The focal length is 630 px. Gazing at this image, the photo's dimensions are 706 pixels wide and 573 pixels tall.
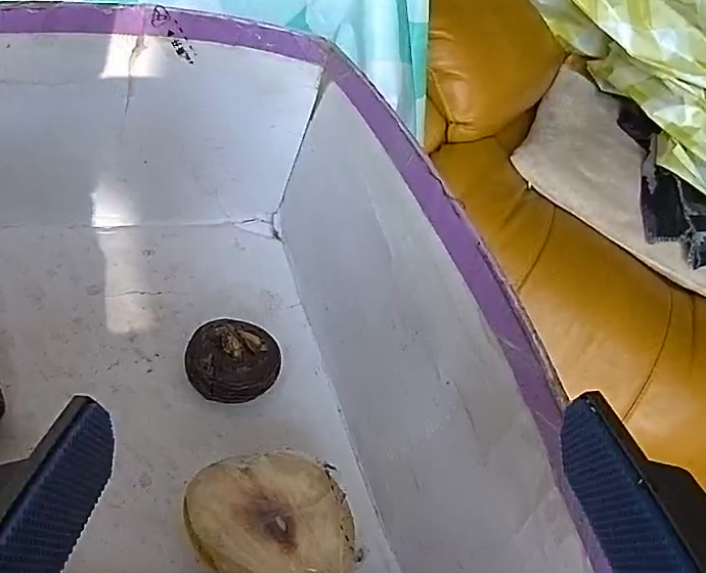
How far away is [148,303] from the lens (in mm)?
281

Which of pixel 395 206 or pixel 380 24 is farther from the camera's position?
pixel 380 24

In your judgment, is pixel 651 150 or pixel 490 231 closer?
pixel 490 231

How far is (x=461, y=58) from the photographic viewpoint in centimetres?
79.0

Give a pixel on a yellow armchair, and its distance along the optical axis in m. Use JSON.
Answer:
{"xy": [581, 283], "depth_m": 0.781}

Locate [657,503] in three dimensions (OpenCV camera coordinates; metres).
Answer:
(0.044, 0.032, 0.080)

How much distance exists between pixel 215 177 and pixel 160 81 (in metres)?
0.062

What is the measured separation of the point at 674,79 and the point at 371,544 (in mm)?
878

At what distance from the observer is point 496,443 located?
0.199 metres

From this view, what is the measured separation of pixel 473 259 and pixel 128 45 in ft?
0.542

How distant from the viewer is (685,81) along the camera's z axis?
83.7cm

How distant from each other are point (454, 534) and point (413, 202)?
124mm

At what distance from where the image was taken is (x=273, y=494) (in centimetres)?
21.8

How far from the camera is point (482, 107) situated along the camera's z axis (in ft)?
2.677

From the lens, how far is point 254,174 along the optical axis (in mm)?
309

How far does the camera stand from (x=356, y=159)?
26.1 cm

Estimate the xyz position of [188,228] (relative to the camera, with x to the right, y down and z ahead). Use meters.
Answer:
(-0.084, -0.029, 0.315)

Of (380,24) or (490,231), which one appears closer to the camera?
(380,24)
